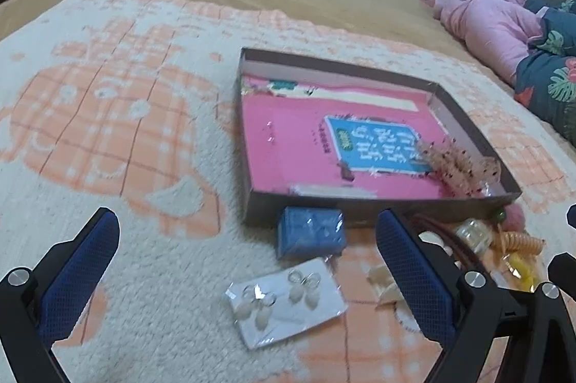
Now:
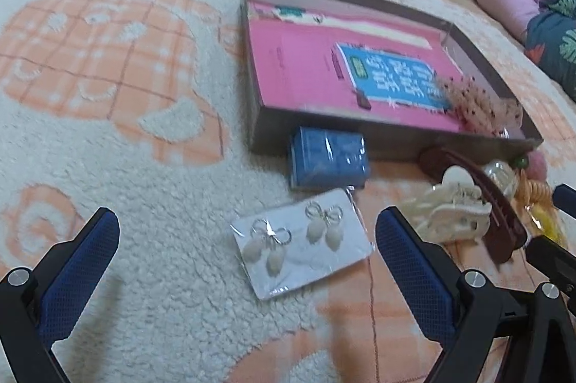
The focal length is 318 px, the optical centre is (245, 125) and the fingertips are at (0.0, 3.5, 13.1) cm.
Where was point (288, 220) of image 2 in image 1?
[274, 285]
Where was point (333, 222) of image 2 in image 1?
[311, 286]
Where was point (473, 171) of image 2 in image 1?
[445, 233]
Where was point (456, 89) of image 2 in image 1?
[437, 153]
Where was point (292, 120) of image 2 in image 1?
[279, 200]
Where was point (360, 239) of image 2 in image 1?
[335, 300]
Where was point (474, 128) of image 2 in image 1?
[452, 190]
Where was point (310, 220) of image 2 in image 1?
[292, 285]
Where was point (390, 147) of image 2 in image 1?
[369, 216]
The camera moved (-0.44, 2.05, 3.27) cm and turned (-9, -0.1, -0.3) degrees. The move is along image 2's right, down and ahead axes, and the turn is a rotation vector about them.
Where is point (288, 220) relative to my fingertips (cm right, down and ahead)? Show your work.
In image 1: (274, 285)
Lens distortion: significant, but it mostly cancels in the depth
With the camera's turn undone = (274, 285) rotated by (9, 0.1, 0.3) degrees = (272, 227)
Parallax in x = 272 - 288 = -16 px
Pixels from centre = 272 - 245 = 27 px
Depth = (focal length * move right - pixels from centre * move ahead) / parallax = (318 * (-0.44) - 27 * 3.27) / (-16) = (-139.92 - 88.29) / (-16) = -228.21 / (-16) = 14.3 cm
Right of the camera: about 2.0 cm
Down from the camera: about 4.4 cm
Offset = (right, down, depth) - fingertips = (2.0, 4.4, 14.3) - (0.0, 3.5, 13.1) = (2.0, 0.9, 1.2) cm
Between the fingers? maybe
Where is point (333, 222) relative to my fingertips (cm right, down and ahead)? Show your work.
In image 1: (311, 286)
Lens distortion: too large to triangulate
Estimated depth: about 14.7 cm
Right of the camera: about 4.3 cm
Down from the camera: about 4.8 cm
Offset = (right, down, depth) - fingertips = (4.3, 4.8, 14.7) - (0.0, 3.5, 13.1) = (4.3, 1.3, 1.6) cm
Between the fingers? maybe
